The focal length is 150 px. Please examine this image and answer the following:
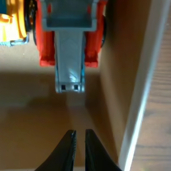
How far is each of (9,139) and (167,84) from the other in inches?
7.73

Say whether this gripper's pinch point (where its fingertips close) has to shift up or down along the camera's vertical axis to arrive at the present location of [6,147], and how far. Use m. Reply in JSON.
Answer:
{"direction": "down", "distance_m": 0.022}

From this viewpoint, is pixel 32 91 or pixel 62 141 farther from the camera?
pixel 32 91

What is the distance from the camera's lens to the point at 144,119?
0.727ft

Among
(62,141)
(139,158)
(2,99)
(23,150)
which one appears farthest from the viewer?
(139,158)

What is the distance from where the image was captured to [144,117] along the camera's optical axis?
22.0 cm

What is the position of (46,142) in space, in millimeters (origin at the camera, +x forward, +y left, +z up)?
(147, 37, -54)

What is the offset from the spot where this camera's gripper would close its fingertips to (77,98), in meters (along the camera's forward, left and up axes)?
(0.096, 0.007, 0.019)

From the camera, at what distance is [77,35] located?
0.104 m

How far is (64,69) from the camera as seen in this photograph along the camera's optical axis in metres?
0.115

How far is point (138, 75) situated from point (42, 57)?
72 mm

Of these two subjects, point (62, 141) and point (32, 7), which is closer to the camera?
point (62, 141)

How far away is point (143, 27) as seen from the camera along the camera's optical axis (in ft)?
0.284

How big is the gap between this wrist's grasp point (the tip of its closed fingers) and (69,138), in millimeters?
15

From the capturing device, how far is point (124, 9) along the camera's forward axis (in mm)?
111

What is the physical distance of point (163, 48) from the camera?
0.183 meters

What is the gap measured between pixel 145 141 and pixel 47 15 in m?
0.226

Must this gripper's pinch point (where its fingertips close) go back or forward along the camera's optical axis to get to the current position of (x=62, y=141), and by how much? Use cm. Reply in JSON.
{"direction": "back", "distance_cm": 1.7}

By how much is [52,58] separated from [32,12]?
0.128 ft

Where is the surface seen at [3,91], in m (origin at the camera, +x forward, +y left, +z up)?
(0.178, 0.097, -0.007)

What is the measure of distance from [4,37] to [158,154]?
0.895 feet

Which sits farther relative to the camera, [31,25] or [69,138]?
[31,25]

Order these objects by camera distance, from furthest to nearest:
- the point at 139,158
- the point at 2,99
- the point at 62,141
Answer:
the point at 139,158 → the point at 2,99 → the point at 62,141

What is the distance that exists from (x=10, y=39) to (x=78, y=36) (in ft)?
0.188

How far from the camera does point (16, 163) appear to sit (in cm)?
12.5

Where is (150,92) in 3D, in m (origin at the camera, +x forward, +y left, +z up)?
(0.205, -0.085, -0.009)

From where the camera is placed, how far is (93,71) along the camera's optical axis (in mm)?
180
